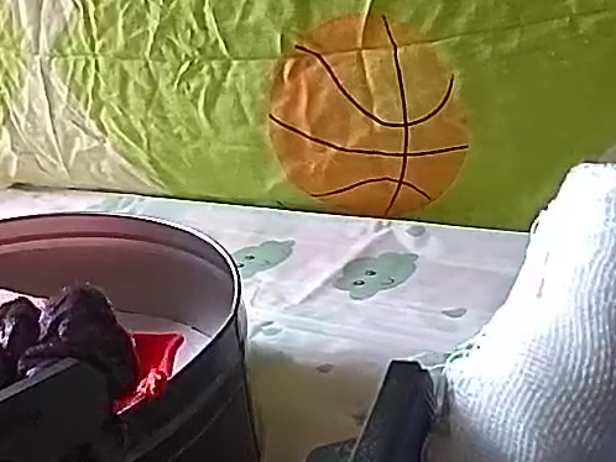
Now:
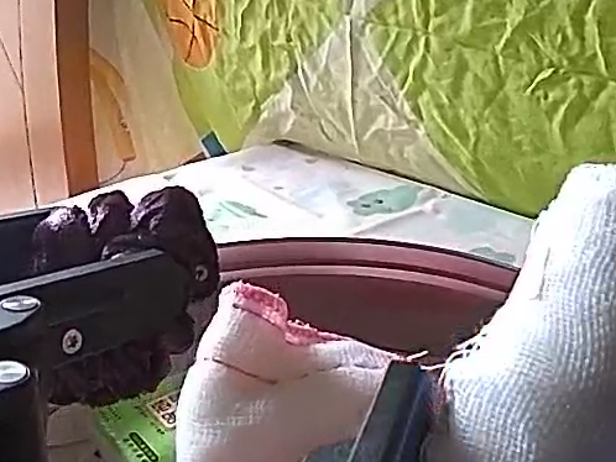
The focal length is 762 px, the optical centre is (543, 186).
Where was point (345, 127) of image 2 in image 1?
[54, 157]
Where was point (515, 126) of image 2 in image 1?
[172, 120]
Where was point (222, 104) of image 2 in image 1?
out of view
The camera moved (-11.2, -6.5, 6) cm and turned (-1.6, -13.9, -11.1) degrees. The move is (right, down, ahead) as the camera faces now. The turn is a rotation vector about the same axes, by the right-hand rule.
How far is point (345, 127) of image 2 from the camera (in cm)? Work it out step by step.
Match in image 1: (54, 157)
Lens distortion: too large to triangulate
Depth by eye ≈ 61.1 cm
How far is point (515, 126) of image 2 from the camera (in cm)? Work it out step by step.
Match in image 1: (172, 120)
Lens distortion: too large to triangulate
Depth by eye ≈ 51.5 cm
